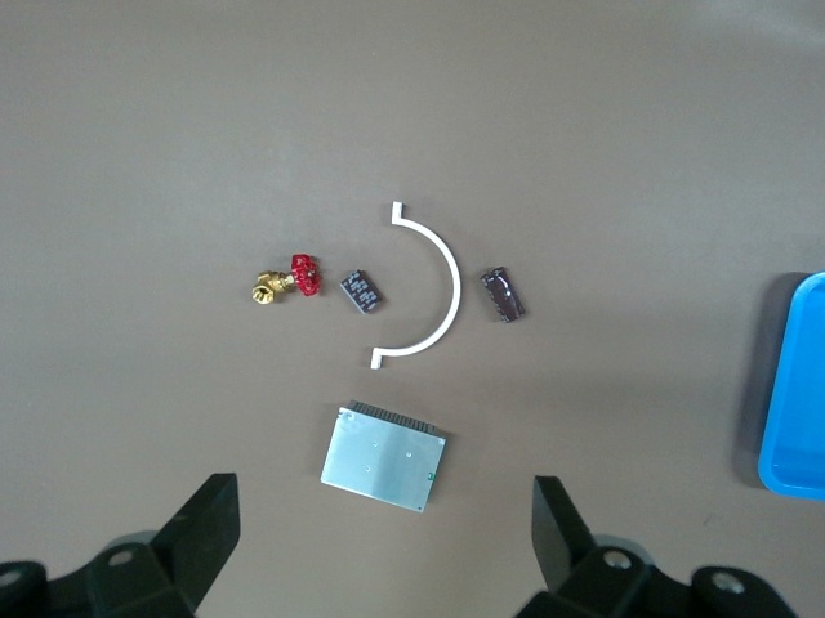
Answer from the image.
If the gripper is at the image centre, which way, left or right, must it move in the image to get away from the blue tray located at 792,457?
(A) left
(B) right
A

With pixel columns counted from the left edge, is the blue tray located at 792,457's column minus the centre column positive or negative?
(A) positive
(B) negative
A

